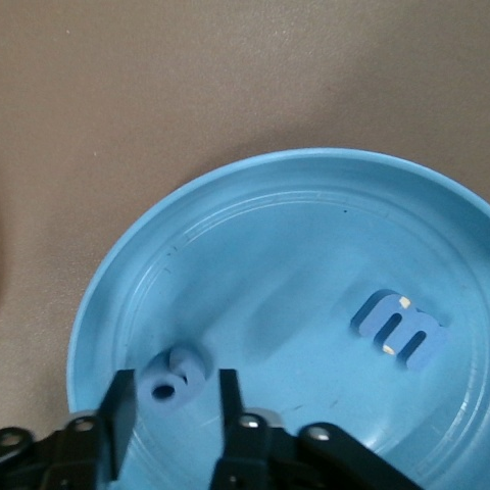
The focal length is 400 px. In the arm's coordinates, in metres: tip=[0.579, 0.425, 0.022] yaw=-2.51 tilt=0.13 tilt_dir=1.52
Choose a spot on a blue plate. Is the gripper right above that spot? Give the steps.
Blue plate: pixel (252, 265)
Spot straight below the gripper: (179, 373)
Gap right in the picture ≈ 0.032 m
Gap up in the picture ≈ 0.049 m
Picture right, in the arm's axes = (cos(yaw), sin(yaw)) = (cos(-2.51), sin(-2.51)) = (-0.807, -0.590)
Picture up, in the arm's axes = (-sin(yaw), cos(yaw)) = (0.590, -0.807)
Move = gap right · picture right + gap up · picture up = 0.032 · (-0.807, -0.590) + 0.049 · (0.590, -0.807) = (0.003, -0.058) m
Goal = tip + move = (0.579, 0.425) + (0.003, -0.058) = (0.582, 0.367) m
Distance to move = √(0.003² + (-0.058)²) = 0.058 m
Lined up (within 0.02 m)? 0.058 ≥ 0.02, so no
